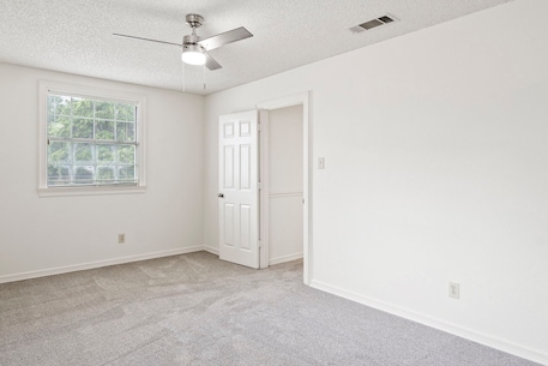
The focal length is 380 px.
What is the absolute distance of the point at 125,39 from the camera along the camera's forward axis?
11.2 ft

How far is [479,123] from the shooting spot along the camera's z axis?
2797mm

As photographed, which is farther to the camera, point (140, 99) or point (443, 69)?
point (140, 99)

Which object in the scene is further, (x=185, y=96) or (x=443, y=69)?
(x=185, y=96)

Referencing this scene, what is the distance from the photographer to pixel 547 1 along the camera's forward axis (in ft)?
7.96

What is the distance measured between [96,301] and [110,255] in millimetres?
1480

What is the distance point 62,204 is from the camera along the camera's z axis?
4730 millimetres

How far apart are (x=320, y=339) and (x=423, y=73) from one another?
227 cm

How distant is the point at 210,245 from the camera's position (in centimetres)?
589

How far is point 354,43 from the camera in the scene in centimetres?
349

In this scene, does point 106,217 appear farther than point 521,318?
Yes

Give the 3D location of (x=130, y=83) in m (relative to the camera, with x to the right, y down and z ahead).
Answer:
(-1.94, -1.35, 5.15)

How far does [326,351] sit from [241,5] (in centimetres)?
251

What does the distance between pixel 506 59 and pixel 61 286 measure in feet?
15.4

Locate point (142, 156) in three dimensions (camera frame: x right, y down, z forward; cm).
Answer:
(-183, -37, 533)

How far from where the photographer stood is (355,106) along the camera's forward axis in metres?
3.68

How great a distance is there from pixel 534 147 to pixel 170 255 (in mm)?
4685

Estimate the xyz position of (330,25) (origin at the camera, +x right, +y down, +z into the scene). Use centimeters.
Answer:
(46, -129, 308)

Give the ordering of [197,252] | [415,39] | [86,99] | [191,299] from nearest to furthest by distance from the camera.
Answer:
[415,39] → [191,299] → [86,99] → [197,252]

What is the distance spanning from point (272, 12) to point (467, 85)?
157 centimetres

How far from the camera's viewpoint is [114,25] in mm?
3086

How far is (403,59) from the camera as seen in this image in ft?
10.7

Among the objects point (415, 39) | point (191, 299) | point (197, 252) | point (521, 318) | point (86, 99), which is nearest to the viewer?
point (521, 318)
